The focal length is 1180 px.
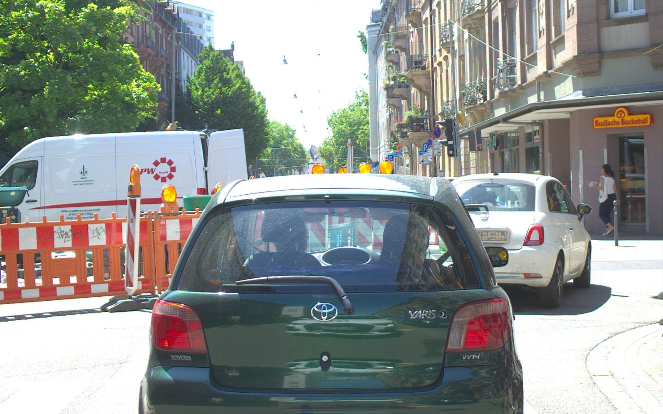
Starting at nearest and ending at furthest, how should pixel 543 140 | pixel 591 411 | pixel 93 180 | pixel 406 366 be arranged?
pixel 406 366
pixel 591 411
pixel 93 180
pixel 543 140

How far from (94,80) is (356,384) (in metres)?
31.3

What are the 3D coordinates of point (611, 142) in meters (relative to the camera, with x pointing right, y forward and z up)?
(6.76, 28.40, 1.43)

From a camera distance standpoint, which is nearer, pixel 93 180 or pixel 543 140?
pixel 93 180

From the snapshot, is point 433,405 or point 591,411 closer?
point 433,405

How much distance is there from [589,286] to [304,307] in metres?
10.9

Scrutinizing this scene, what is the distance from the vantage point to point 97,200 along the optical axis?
2506cm

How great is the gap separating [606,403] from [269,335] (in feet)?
13.1

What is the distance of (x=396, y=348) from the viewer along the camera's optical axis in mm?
4594

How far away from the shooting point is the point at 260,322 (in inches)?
180

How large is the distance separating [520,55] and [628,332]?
29393 millimetres

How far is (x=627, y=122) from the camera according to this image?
91.5ft

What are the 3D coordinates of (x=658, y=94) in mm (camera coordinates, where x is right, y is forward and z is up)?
(7258, 26086, 2369)

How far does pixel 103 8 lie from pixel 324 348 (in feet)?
106

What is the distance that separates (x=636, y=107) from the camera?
27745mm

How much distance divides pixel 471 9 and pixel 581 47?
2390cm

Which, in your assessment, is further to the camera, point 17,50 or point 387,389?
point 17,50

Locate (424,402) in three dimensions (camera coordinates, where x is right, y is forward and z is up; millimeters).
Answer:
(369, 4596, -772)

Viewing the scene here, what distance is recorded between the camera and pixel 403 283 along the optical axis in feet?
18.7

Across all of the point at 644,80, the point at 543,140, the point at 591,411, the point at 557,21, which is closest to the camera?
the point at 591,411

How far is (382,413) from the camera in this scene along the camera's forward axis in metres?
4.52

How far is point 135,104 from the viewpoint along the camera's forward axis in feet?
128

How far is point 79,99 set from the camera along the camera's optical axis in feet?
117
